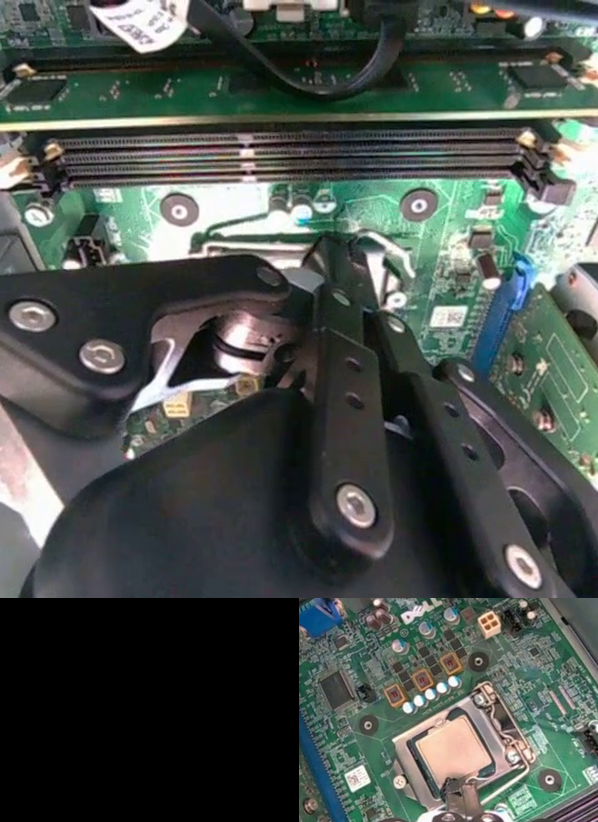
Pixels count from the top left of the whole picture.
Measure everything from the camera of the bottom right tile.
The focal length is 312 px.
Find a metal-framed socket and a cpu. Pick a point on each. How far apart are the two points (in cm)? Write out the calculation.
Metal-framed socket: at (506, 720), depth ≈ 17.5 cm
Cpu: at (452, 750), depth ≈ 17.2 cm
Difference across the image ≈ 3.4 cm
Depth difference = 17.5 - 17.2 = 0.3 cm
Straight-line distance = sqrt(difference across the image^2 + depth difference^2) = sqrt(3.4^2 + 0.3^2) = 3.4 cm
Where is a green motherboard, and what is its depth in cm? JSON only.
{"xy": [529, 680], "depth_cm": 17.9}
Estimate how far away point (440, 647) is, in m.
0.190
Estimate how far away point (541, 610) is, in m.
0.186
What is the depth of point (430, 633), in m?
0.187
